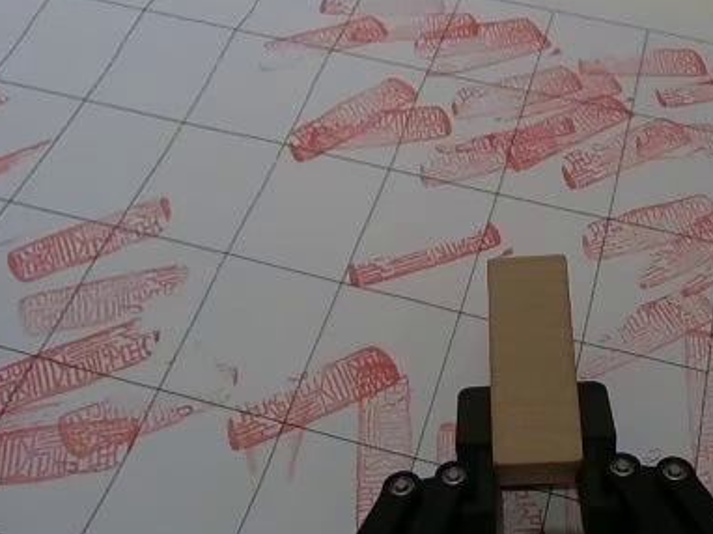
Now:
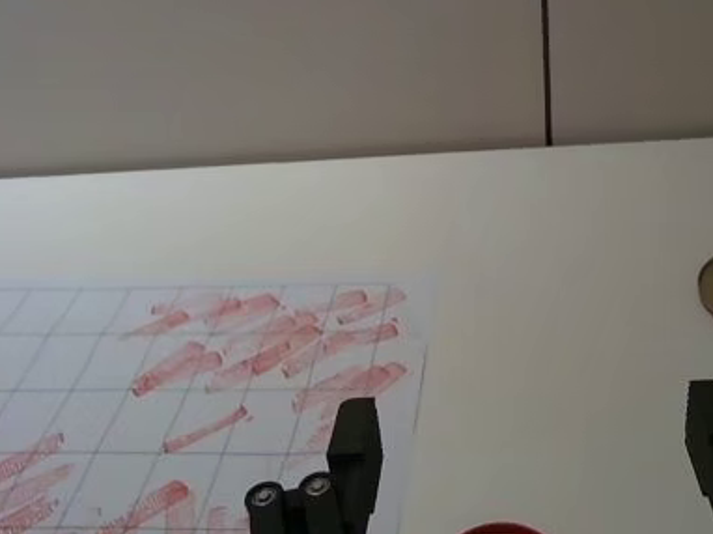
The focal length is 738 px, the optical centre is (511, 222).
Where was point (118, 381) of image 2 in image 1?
[265, 125]
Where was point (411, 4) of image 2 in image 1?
out of view
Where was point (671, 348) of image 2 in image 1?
out of view
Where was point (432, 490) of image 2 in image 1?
out of view
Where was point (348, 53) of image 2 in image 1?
out of view
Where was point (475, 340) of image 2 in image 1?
out of view
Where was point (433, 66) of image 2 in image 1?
out of view
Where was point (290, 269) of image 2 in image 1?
out of view
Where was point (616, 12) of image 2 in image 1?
out of view
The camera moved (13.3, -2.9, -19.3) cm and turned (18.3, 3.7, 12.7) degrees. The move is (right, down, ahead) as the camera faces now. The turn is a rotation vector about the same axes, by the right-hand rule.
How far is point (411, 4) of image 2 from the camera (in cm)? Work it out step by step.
In image 1: out of view, so can't triangulate
Estimated depth: about 50.0 cm
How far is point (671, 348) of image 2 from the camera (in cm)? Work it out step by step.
In image 1: out of view, so can't triangulate
Estimated depth: about 41.1 cm
